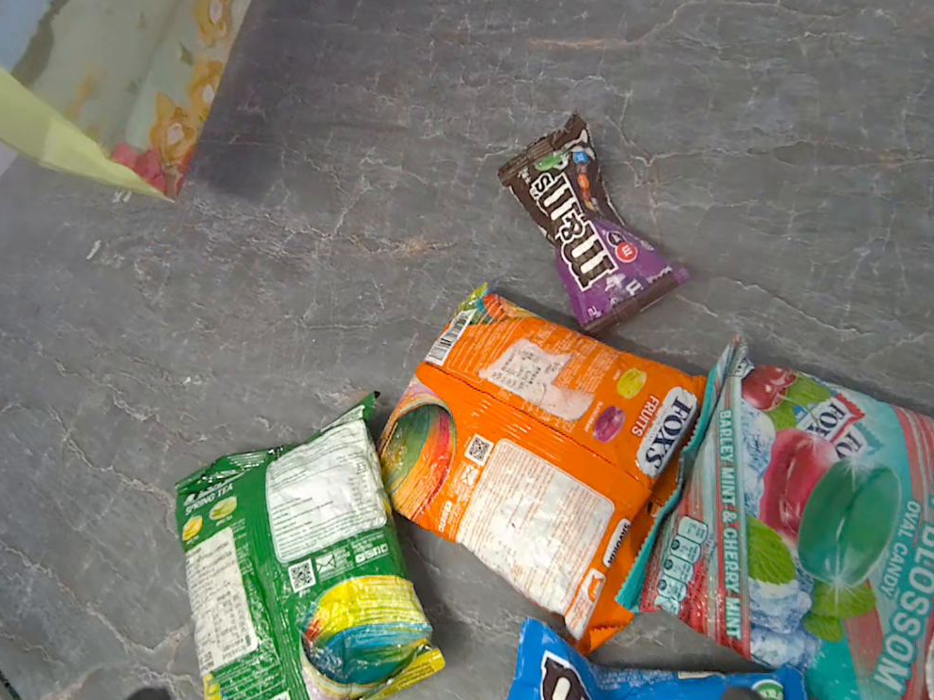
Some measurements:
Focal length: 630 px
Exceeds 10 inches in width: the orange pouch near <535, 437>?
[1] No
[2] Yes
[1] No

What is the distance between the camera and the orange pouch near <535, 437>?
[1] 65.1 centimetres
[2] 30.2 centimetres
[2] 30.2 centimetres

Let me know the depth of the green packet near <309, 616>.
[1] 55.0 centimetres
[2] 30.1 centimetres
[2] 30.1 centimetres

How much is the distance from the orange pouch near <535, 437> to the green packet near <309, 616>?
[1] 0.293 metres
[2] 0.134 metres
[2] 0.134 metres

